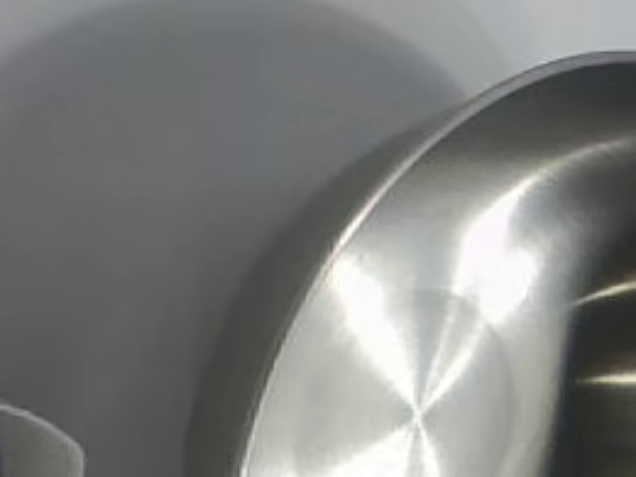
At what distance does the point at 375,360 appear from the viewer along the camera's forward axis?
0.37 m

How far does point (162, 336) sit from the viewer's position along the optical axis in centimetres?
34.6

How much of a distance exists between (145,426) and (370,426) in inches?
2.55

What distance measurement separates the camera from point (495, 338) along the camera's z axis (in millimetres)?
380

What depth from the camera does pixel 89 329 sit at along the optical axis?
33.5cm

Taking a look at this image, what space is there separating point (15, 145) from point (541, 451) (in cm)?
18.1

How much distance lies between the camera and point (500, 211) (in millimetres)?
363

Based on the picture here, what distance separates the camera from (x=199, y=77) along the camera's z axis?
346 millimetres

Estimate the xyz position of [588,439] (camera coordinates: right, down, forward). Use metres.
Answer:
(0.083, 0.062, 0.385)

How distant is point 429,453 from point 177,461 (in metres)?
0.07

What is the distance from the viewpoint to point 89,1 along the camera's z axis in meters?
0.33

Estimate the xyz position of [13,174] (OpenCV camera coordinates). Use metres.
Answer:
(-0.074, -0.016, 0.322)

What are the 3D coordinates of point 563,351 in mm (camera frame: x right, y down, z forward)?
(76, 35, 385)

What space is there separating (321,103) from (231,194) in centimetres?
3.9

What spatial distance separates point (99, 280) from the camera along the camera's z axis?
1.100 feet

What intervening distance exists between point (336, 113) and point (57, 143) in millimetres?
82

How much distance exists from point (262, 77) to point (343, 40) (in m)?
0.03

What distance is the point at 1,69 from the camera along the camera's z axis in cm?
31.9
